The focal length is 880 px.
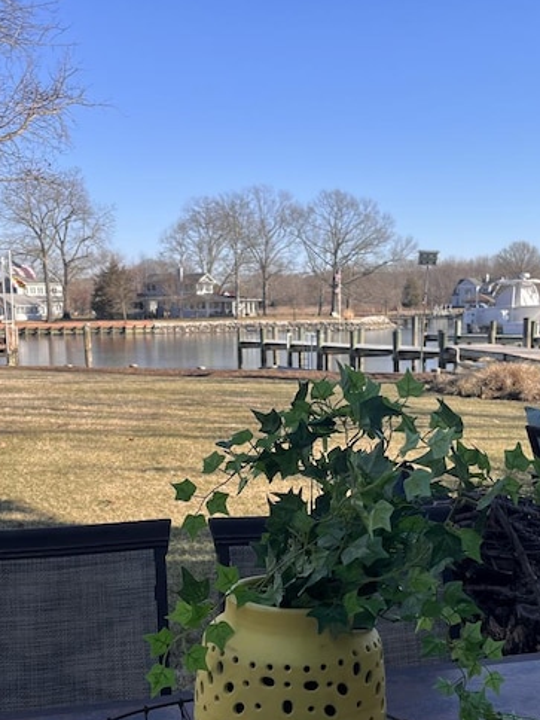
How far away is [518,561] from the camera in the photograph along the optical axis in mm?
2998

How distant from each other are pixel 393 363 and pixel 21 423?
22.2m

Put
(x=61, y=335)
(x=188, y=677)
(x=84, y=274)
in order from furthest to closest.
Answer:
(x=84, y=274)
(x=61, y=335)
(x=188, y=677)

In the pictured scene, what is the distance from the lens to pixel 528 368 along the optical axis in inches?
604

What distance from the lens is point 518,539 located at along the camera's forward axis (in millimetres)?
2968

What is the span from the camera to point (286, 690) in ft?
2.85

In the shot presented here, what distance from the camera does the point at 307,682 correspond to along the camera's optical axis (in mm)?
866

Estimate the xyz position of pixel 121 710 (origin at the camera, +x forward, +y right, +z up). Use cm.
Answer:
(144, -25, -59)

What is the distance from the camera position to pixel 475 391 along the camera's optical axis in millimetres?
14432

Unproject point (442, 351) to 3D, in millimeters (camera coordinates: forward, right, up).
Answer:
(24782, 4862, 211)

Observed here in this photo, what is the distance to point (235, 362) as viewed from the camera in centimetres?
3247

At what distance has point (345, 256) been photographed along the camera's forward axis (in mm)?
77455

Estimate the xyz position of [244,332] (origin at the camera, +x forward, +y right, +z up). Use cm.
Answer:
(5591, -159, 168)

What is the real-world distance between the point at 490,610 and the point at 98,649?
1700 millimetres

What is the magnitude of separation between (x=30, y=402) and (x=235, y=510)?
7.47 m

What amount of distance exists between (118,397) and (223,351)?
25.1m

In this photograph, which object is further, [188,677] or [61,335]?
[61,335]

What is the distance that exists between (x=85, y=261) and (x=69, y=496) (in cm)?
6172

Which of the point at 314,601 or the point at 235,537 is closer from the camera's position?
the point at 314,601

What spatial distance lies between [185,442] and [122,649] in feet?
23.3

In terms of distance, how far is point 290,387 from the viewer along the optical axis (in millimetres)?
15886

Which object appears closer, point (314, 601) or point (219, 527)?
point (314, 601)

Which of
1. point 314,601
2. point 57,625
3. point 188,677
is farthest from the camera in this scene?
point 188,677
